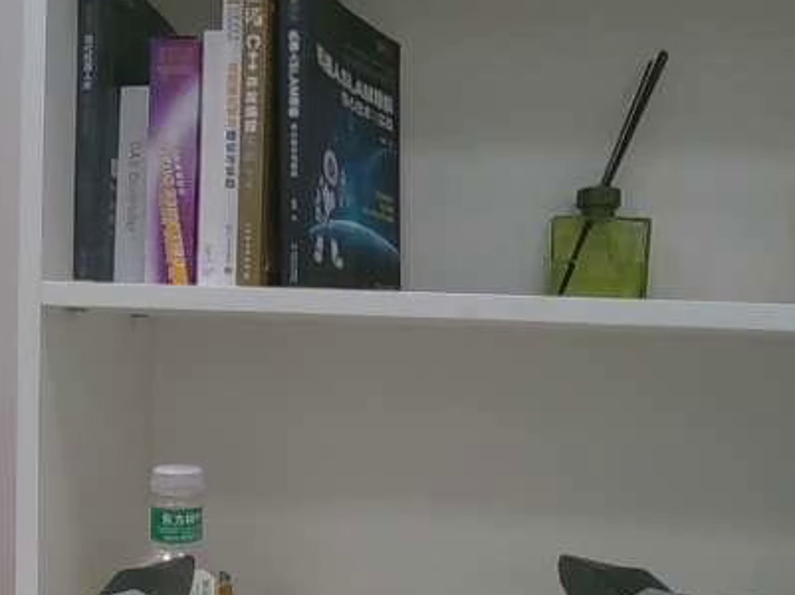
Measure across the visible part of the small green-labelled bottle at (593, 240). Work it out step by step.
Real size ≈ 9.0 cm
Edge pixels: (550, 238), (649, 244)
Size in pixels = sqrt((649 - 550)^2 + (244 - 238)^2) = 99 px
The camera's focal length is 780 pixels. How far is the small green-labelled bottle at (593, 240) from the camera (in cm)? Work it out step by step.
Distance = focal length * real size / size in pixels = 780 * 9.0 / 99 = 70.9 cm
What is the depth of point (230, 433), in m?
0.818
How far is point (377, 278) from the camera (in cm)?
72.7
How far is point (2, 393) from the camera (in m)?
0.858
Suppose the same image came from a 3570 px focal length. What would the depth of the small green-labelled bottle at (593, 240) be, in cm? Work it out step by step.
Distance = focal length * real size / size in pixels = 3570 * 9.0 / 99 = 324.5 cm
